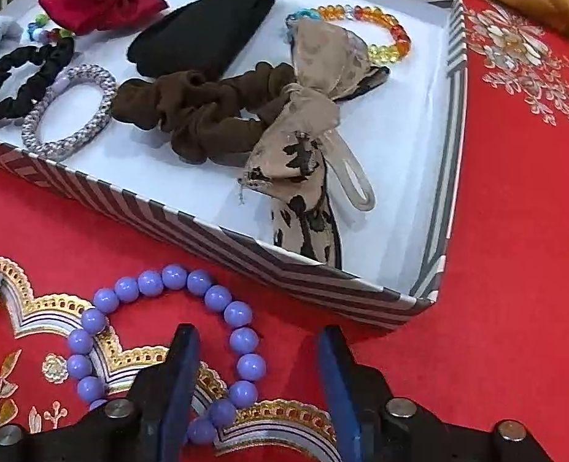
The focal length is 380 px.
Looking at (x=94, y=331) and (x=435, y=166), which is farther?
(x=435, y=166)

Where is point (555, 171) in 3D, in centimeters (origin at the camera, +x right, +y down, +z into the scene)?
(16.0, -3.5, 17.9)

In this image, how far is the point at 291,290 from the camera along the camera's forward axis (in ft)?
0.416

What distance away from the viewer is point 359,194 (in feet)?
0.419

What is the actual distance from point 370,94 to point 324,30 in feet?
0.141

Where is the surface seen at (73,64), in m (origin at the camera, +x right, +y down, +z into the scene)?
(-0.127, -0.104, 0.190)

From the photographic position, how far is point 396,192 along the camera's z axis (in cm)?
15.9

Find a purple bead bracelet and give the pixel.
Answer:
(169, 345)

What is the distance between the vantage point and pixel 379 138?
0.172 meters

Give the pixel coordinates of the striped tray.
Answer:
[187, 223]

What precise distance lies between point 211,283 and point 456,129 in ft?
0.369

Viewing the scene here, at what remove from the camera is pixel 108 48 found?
0.646 ft

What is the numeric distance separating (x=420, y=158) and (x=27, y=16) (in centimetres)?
31.3

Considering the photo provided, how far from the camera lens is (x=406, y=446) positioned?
67 millimetres

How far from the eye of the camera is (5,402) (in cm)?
10.7

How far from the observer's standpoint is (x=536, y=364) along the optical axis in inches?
5.07

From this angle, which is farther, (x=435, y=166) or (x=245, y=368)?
(x=435, y=166)

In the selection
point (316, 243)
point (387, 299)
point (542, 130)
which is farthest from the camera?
point (542, 130)

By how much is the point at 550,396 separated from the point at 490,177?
0.359 feet
